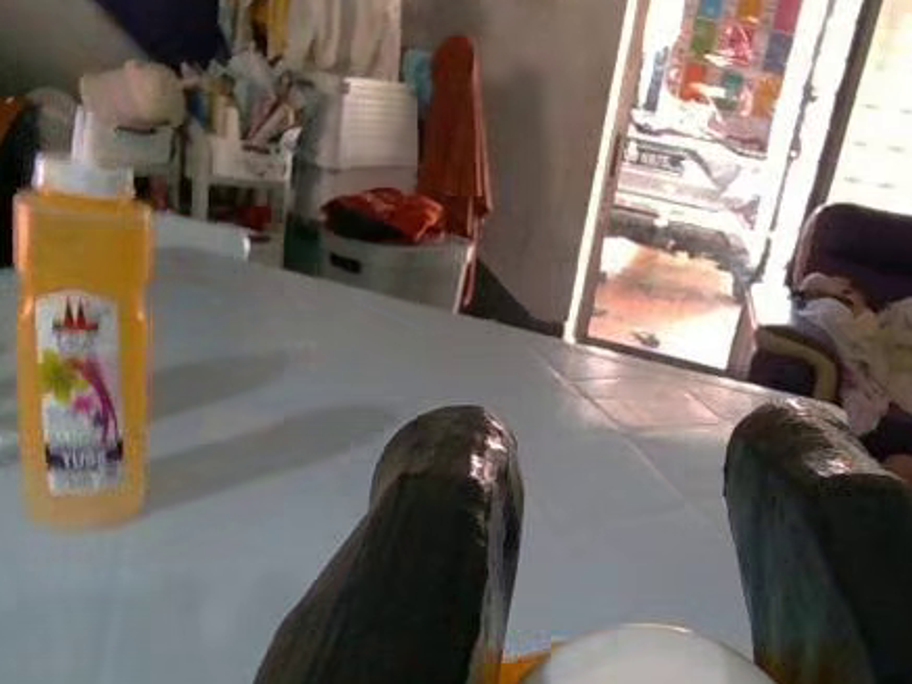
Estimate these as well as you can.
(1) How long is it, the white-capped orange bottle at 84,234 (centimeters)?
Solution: approximately 16.2 centimeters
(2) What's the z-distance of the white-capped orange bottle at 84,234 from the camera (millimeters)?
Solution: approximately 349 millimeters
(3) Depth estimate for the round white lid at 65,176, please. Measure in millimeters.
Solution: approximately 347 millimeters
